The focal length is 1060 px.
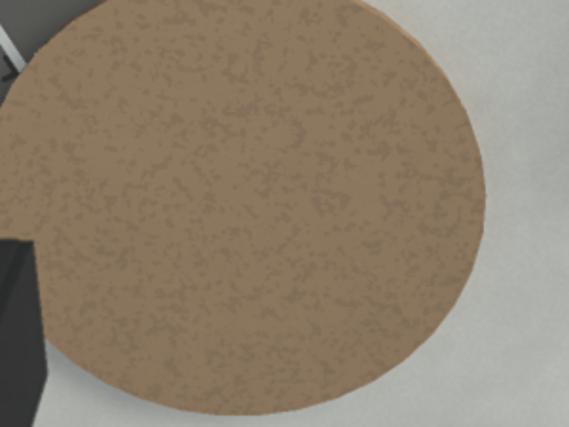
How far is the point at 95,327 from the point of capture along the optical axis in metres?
0.222

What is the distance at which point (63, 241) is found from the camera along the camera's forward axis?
0.212 m

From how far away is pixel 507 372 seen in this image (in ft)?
0.765

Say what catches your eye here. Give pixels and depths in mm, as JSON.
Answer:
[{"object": "coaster", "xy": [238, 190], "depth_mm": 207}]

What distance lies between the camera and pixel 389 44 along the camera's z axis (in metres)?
0.192

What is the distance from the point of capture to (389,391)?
235 mm

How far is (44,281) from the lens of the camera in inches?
8.53

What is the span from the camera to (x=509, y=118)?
8.01 inches

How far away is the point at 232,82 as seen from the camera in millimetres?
195
